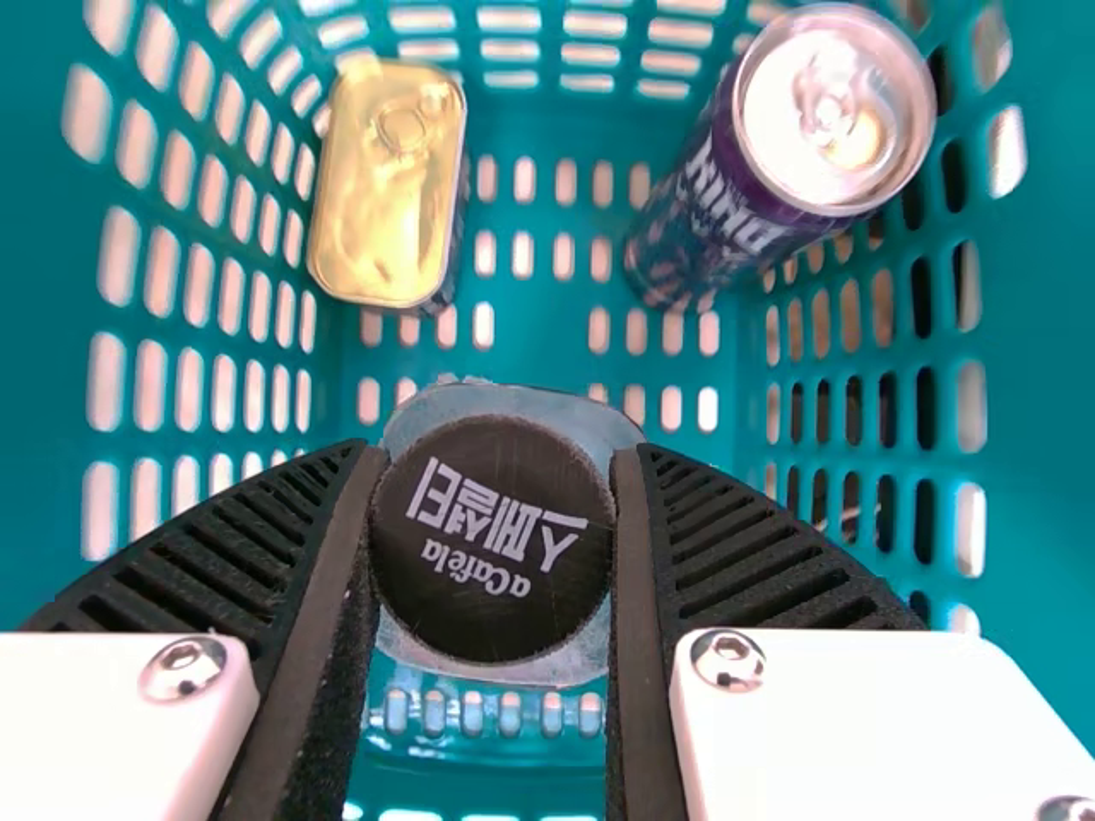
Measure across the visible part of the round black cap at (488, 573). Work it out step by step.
Physical span ≈ 3.8 cm
Edges: (483, 663), (498, 417)
Apparent span = √((498 − 483)² + (663 − 417)²) = 246 px
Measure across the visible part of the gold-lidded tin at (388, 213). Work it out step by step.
Physical span ≈ 10.4 cm
Edges: (376, 305), (410, 63)
Apparent span = √((410 − 376)² + (305 − 63)²) = 244 px
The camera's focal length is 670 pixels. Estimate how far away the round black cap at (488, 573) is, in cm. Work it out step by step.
Distance = focal length × physical span ÷ apparent span = 670 × 3.8 ÷ 246 = 10.3 cm
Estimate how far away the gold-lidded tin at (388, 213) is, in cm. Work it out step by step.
Distance = focal length × physical span ÷ apparent span = 670 × 10.4 ÷ 244 = 28.6 cm
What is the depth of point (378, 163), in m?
0.275
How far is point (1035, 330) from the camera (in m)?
0.161
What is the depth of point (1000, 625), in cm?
16.9
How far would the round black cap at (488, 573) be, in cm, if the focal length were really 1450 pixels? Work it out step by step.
Distance = focal length × physical span ÷ apparent span = 1450 × 3.8 ÷ 246 = 22.4 cm
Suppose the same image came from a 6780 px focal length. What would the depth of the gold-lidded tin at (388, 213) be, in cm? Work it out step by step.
Distance = focal length × physical span ÷ apparent span = 6780 × 10.4 ÷ 244 = 289.0 cm
